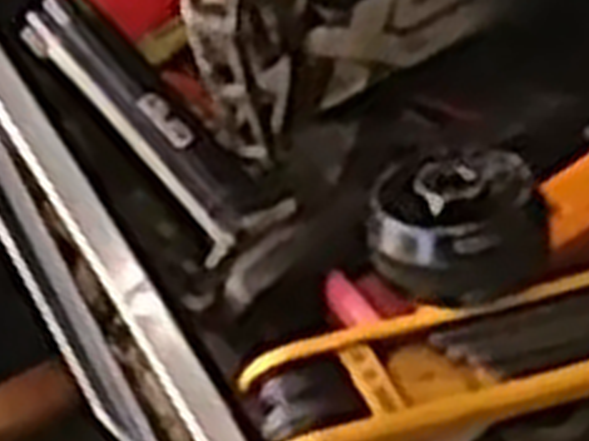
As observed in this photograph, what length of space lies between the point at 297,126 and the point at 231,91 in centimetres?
6.2

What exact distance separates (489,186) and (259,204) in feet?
0.272

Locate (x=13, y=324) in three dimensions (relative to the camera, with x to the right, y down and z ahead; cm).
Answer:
(-13.5, 5.0, 92.1)

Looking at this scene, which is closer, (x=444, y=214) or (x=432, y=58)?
(x=444, y=214)

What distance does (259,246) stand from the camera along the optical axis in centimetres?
58.3

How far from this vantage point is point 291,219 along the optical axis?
0.586 m

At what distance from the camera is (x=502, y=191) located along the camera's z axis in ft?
1.829

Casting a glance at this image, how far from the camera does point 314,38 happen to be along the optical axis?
0.654 m

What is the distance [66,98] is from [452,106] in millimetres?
139

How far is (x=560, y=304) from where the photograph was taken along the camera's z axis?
55.9 cm

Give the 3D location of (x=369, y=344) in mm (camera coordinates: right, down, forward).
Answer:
(22, 36, 549)

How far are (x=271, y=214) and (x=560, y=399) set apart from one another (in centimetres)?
10.7

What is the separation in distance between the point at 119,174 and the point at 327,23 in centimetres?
10.3

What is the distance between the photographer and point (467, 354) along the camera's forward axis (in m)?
0.551

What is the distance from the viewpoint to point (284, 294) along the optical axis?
57.6 centimetres

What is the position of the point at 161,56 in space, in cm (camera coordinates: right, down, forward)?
(-4.6, -5.8, 66.1)

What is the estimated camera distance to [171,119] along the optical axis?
0.610 m

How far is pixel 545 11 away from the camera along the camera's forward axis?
0.665 meters

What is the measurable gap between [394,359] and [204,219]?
85 millimetres
